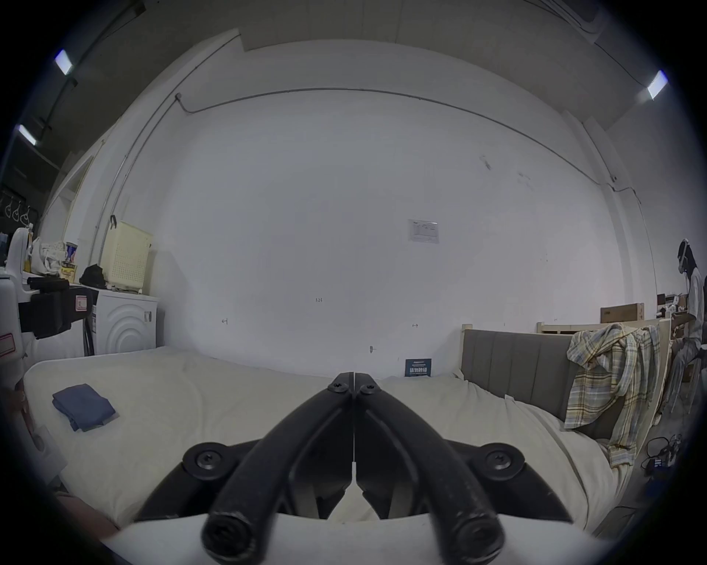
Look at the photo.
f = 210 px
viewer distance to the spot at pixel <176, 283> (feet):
4.1
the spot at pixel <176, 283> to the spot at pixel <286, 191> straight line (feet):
3.7
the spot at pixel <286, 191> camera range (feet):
4.5
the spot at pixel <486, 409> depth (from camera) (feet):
2.0
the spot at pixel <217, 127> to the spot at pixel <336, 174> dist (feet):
5.2
